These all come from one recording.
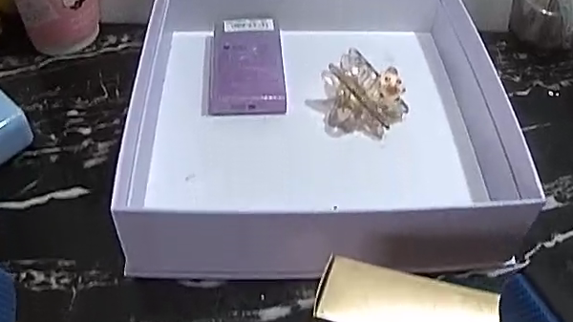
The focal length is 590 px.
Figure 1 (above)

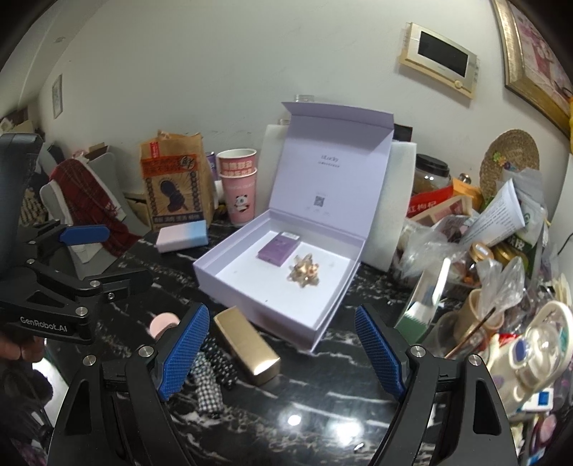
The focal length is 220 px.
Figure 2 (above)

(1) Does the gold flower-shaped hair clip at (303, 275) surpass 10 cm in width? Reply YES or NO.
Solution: NO
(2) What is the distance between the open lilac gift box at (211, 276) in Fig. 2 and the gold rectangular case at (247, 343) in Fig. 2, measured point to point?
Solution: I get 12.5 cm.
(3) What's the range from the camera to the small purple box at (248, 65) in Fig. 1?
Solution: 42.0 cm.
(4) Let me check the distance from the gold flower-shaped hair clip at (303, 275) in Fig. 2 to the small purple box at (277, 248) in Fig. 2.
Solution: About 8.9 cm apart.
